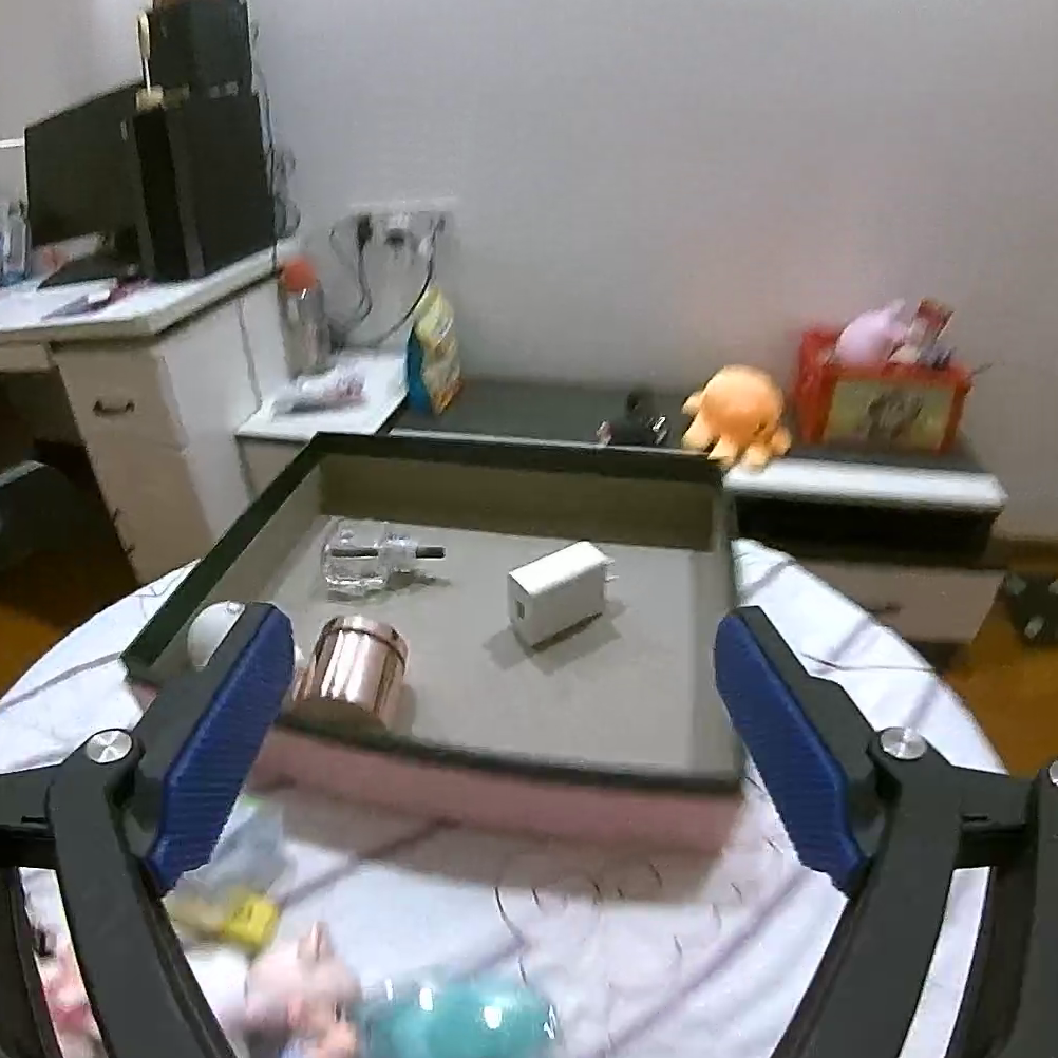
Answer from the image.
how wide would u say the white charger block at (556,590) is
Options: 58 mm | 36 mm
Answer:
58 mm
Tell me: the white charger block at (556,590) or the orange plush octopus, which is nearer the camera?
Options: the white charger block | the orange plush octopus
Answer:
the white charger block
please estimate depth for the red crate
Options: 596 mm | 1062 mm
Answer:
1062 mm
